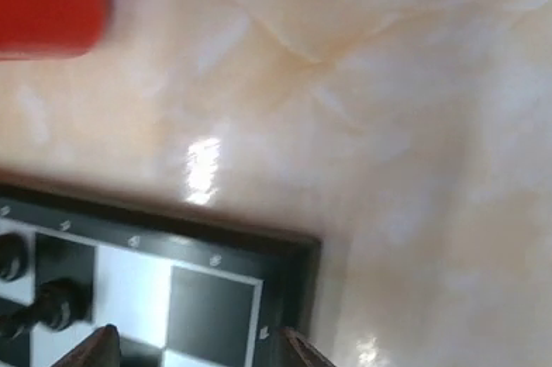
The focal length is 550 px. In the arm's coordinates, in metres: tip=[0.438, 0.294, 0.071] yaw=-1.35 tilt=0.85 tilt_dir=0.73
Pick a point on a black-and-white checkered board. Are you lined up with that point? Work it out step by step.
Black-and-white checkered board: pixel (192, 315)
Spot straight below the gripper: (246, 312)
Offset right in the picture ≈ -0.020 m
Offset up in the picture ≈ -0.004 m
Picture right, in the arm's axes = (cos(yaw), sin(yaw)) = (cos(-1.35), sin(-1.35)) = (0.219, -0.976)
Picture up, in the arm's axes = (-sin(yaw), cos(yaw)) = (0.976, 0.219)
Move = offset right × picture right + offset up × picture up = -0.020 × (0.219, -0.976) + (-0.004) × (0.976, 0.219) = (-0.008, 0.019) m
Target = tip + move = (0.438, 0.294) + (-0.008, 0.019) = (0.430, 0.313) m
Distance to move = √((-0.008)² + 0.019²) = 0.021 m
Lined up (within 0.02 m)? 0.021 ≥ 0.02, so no
